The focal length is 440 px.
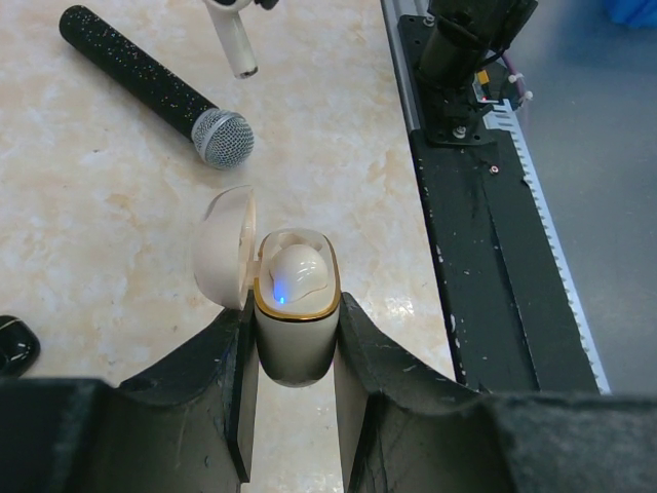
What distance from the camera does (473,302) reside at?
39.7cm

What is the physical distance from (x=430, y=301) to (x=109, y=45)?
1.232 ft

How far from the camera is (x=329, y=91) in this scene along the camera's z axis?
1.569 feet

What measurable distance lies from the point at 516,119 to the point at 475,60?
9.7 cm

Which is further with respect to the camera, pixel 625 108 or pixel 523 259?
pixel 625 108

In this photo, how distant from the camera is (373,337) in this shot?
10.3cm

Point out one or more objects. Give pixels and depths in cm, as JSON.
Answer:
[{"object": "white charging case", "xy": [296, 359], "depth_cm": 11.0}, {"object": "black microphone", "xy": [151, 82], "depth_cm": 38.9}, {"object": "white earbud", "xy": [302, 272], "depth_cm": 10.9}]

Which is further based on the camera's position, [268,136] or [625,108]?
[625,108]

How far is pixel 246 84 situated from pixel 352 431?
1.434ft

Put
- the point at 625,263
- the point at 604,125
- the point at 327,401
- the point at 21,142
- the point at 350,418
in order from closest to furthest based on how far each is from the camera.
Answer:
1. the point at 350,418
2. the point at 327,401
3. the point at 21,142
4. the point at 625,263
5. the point at 604,125

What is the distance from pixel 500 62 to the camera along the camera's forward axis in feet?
1.853

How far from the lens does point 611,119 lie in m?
0.551

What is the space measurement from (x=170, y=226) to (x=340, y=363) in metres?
0.294

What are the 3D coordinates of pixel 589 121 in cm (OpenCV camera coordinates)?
(30.5, -14.6, 54.0)

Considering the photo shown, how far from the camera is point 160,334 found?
0.325 meters

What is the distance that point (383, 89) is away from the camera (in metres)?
0.498

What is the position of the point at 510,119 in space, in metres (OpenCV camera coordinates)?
(0.203, -0.143, 0.513)

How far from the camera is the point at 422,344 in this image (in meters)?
0.370
